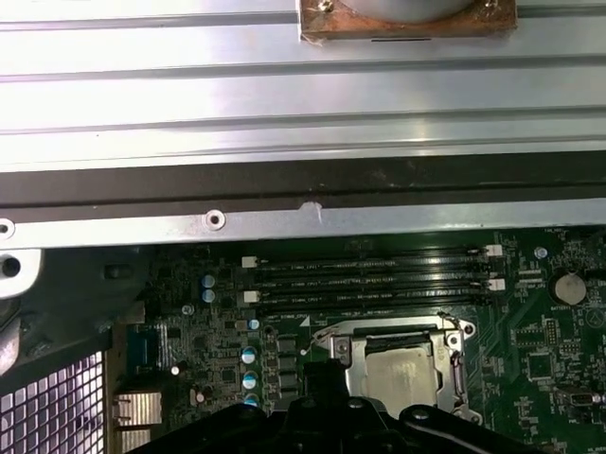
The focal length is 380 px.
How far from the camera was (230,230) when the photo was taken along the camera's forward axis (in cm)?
8.9

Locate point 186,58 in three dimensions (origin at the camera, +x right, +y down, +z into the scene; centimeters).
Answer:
(-8.2, -12.4, 26.8)

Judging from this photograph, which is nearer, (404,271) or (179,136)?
(404,271)

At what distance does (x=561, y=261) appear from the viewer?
0.794ft

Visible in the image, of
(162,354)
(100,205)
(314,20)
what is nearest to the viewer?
(100,205)

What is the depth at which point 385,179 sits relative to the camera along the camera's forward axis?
0.293 feet

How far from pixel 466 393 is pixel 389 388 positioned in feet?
0.160

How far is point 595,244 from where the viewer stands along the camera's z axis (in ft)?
0.800

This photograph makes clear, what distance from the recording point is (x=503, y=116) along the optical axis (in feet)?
0.896

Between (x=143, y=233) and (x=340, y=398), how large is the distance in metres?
0.077

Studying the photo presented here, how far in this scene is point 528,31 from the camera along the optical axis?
275 mm

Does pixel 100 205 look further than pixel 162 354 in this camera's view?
No

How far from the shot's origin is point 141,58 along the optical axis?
267 millimetres

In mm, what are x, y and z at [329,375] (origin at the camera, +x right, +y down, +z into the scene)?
(10, 52, 135)

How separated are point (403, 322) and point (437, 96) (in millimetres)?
163

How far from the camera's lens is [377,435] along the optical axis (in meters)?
0.096

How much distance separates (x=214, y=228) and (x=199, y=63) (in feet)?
0.726

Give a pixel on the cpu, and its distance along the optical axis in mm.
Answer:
(398, 374), 225 mm
